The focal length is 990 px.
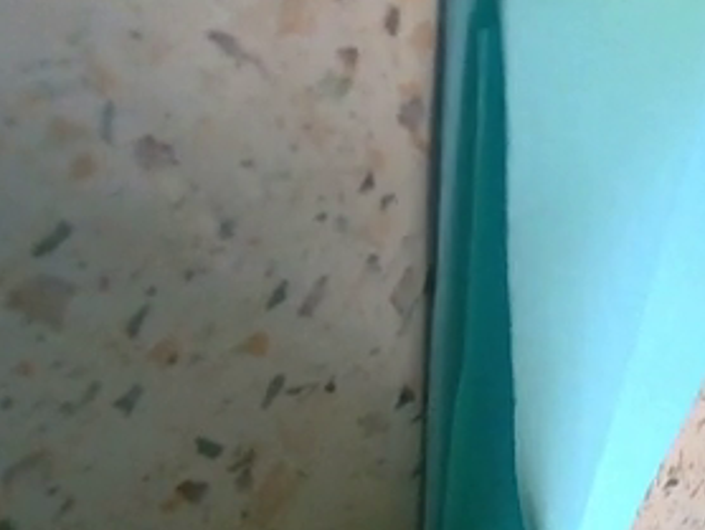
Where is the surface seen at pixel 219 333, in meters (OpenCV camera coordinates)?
(-0.008, 0.004, 0.067)

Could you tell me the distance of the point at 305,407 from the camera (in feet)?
0.244

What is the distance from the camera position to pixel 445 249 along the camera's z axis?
79mm

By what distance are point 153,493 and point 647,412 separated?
2.62 inches

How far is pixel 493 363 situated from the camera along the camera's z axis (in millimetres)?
85

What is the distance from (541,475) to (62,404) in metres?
0.050

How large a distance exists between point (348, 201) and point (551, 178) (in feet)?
0.072

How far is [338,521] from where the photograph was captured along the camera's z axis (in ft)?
0.267

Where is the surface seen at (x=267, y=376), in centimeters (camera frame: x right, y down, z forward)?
(-0.6, 0.8, 7.1)

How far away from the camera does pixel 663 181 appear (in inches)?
3.82

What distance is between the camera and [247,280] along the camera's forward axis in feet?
0.219

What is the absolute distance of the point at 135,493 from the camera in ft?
0.218

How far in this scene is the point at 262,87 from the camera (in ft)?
0.205

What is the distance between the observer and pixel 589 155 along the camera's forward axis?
0.284 feet

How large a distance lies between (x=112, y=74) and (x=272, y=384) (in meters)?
0.025

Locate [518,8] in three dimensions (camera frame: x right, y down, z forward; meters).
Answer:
(0.013, -0.020, 0.074)

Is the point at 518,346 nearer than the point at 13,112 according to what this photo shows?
No

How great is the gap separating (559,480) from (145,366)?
0.050 m

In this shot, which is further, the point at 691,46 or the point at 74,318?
the point at 691,46
